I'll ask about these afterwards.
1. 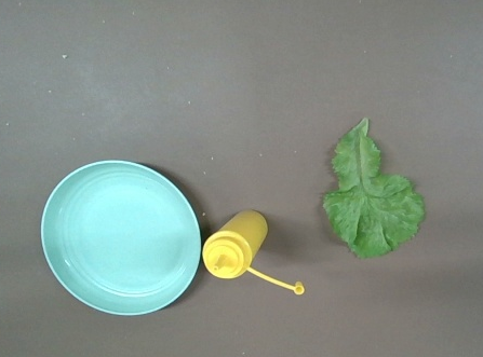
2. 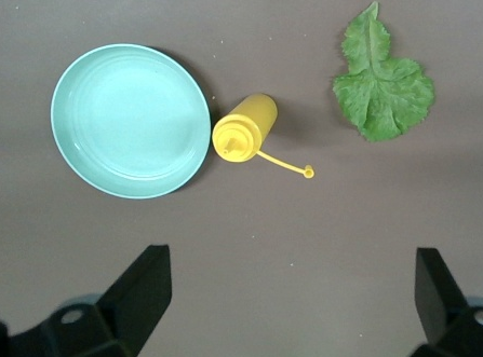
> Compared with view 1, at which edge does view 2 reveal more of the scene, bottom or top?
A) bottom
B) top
A
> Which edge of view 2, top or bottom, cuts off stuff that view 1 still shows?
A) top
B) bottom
A
